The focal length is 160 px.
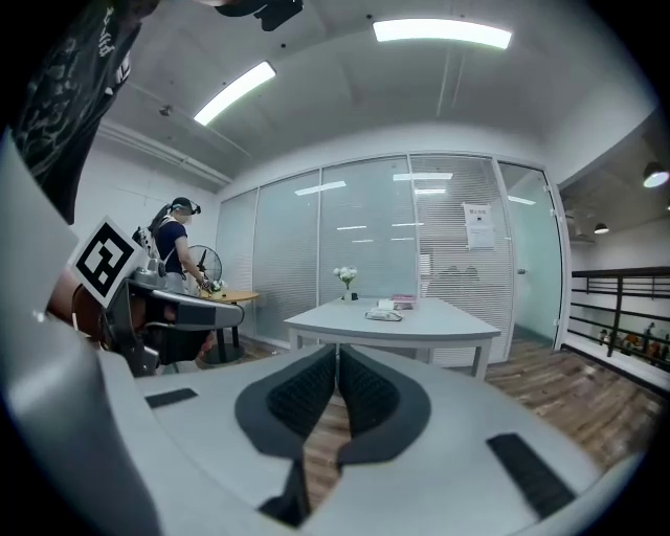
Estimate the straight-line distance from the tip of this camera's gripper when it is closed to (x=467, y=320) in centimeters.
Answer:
90.4

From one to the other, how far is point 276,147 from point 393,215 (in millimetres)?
2362

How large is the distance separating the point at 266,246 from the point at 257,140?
2356mm

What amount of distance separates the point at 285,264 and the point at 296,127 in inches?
94.72

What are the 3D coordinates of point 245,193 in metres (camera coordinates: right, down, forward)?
(-1.649, -1.337, 2.428)

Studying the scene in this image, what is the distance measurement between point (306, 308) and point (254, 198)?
1979mm

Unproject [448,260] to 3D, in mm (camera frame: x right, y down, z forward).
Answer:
(1130, -81, 1423)

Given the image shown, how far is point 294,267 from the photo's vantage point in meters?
1.984

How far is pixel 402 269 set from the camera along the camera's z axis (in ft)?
5.130

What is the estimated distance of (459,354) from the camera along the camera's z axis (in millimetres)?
1293

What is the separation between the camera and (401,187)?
1600 millimetres

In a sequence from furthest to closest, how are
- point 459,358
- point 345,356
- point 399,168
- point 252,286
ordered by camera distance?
point 252,286
point 399,168
point 459,358
point 345,356

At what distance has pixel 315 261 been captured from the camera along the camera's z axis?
6.200ft

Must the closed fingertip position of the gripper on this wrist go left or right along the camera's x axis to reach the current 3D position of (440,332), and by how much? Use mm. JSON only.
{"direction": "right", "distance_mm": 439}

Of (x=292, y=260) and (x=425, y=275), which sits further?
(x=292, y=260)

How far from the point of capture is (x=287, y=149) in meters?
2.182

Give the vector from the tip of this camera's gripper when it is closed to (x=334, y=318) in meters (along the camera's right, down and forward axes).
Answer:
(-0.013, 0.231, 0.752)

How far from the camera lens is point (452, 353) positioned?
131.9 centimetres

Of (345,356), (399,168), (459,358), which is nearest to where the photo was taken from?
(345,356)

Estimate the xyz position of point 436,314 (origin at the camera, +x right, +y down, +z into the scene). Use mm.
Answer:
(590, 281, 843)

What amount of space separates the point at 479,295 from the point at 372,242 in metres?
1.297

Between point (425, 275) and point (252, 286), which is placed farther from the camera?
point (252, 286)

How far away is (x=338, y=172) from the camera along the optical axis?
73.30 inches

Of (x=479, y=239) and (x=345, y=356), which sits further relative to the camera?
(x=479, y=239)

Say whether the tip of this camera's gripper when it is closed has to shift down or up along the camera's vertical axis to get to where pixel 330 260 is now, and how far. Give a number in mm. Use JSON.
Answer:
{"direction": "up", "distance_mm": 145}

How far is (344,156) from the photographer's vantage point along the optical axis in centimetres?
185.1

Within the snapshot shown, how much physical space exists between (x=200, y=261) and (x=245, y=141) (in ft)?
8.100
